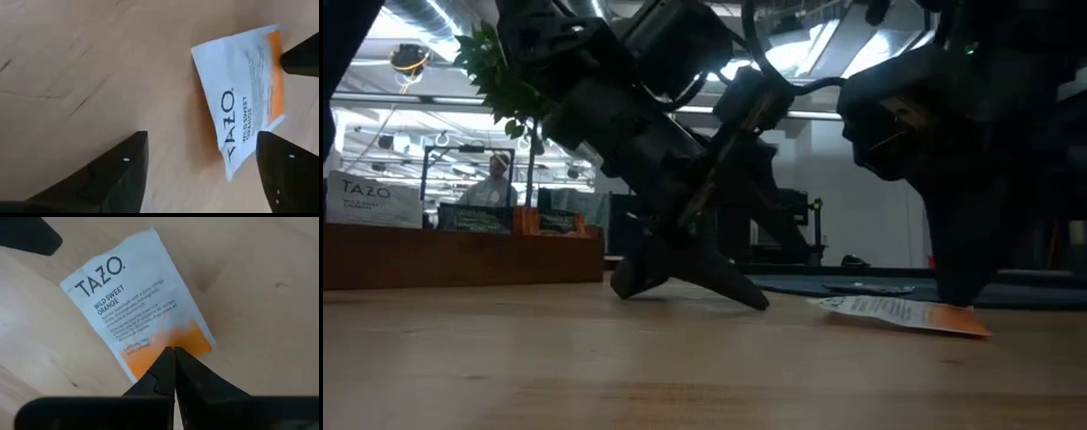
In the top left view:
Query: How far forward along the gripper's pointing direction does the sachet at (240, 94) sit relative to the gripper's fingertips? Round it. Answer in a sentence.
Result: Moving straight along its axis, the tool tip reaches the level of the sachet at (240, 94) after 0.03 meters.
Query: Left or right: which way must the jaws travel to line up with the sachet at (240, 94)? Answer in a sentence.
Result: The sachet at (240, 94) lies to the gripper's right.
